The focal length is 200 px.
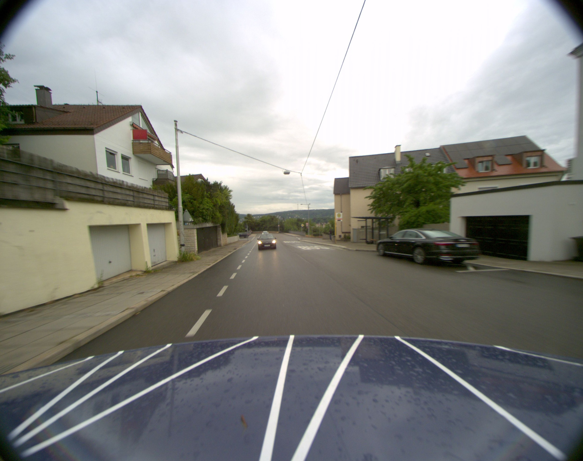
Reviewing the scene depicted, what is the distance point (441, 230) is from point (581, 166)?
225 inches

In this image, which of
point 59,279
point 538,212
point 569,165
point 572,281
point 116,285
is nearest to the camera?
point 59,279

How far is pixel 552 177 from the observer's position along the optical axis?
20.0 metres

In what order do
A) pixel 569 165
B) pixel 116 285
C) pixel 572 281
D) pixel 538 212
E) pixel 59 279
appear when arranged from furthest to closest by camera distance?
pixel 569 165 → pixel 538 212 → pixel 116 285 → pixel 572 281 → pixel 59 279

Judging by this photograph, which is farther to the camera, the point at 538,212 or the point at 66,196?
the point at 538,212

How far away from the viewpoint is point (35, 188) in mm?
4976

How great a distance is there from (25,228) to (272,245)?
14638 millimetres

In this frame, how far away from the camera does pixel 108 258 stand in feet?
24.5

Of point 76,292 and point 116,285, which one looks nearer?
point 76,292

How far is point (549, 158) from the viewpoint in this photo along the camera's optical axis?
68.6ft

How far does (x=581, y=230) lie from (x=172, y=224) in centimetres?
1842

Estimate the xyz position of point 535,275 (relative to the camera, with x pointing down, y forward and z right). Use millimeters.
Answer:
(1323, 6359, 7539)

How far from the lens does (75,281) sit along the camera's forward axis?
5.61 m

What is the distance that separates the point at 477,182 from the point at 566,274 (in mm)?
20339

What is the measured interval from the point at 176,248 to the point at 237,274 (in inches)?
237

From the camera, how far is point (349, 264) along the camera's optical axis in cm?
927

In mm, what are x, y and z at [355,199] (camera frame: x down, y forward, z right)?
(-4106, 25129, 7711)

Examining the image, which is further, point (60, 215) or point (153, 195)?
point (153, 195)

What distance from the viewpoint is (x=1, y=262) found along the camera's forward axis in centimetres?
410

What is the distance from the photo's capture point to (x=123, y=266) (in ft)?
27.2

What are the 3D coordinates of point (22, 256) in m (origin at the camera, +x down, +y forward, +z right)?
(0.51, 4.46, -5.88)

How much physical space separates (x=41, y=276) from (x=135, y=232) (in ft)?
13.4

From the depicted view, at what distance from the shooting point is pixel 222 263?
1198 centimetres
